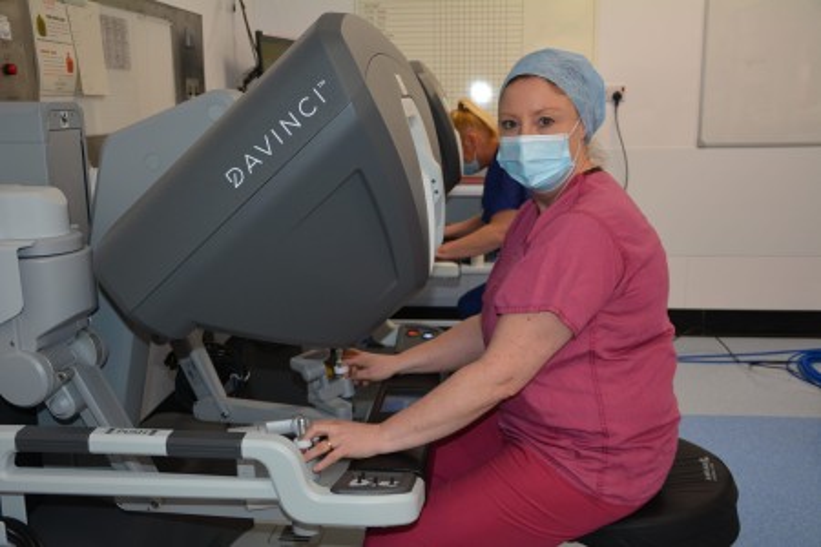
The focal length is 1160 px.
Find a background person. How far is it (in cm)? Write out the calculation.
Location: (491, 197)
Opposite edges: (473, 314), (484, 110)
Size in pixels = sqrt((484 - 473)**2 + (314 - 110)**2) = 204 px
Physical size ~ 61.9 cm
Depth = focal length * physical size / size in pixels = 1160 * 61.9 / 204 = 352.0 cm
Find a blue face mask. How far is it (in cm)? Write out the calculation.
Location: (537, 159)
Opposite edges: (497, 157), (575, 163)
Size in pixels = sqrt((575 - 497)**2 + (163 - 157)**2) = 78 px
Physical size ~ 15.3 cm
Depth = focal length * physical size / size in pixels = 1160 * 15.3 / 78 = 227.5 cm
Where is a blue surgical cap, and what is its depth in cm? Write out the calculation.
Location: (568, 81)
Opposite edges: (528, 53), (602, 108)
Size in pixels = sqrt((602 - 528)**2 + (108 - 53)**2) = 92 px
Physical size ~ 17.9 cm
Depth = focal length * physical size / size in pixels = 1160 * 17.9 / 92 = 225.7 cm
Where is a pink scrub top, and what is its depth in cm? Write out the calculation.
Location: (606, 345)
Opposite edges: (570, 181), (617, 502)
Size in pixels = sqrt((617 - 570)**2 + (502 - 181)**2) = 324 px
Physical size ~ 60.7 cm
Depth = focal length * physical size / size in pixels = 1160 * 60.7 / 324 = 217.3 cm
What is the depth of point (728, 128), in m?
5.12
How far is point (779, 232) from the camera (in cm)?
521.2
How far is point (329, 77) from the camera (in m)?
1.79
